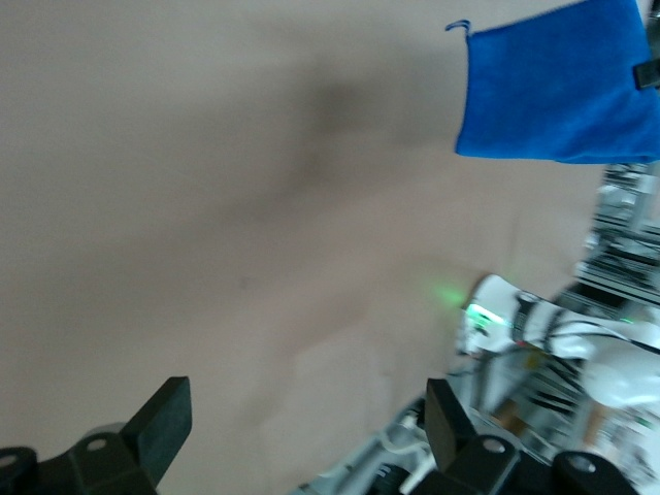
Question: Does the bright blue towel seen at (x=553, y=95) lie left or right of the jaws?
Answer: Right

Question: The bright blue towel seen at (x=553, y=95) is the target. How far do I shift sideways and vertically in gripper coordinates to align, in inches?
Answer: Right by 9.0 inches, up by 7.8 inches

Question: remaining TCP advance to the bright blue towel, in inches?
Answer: 9.9 inches

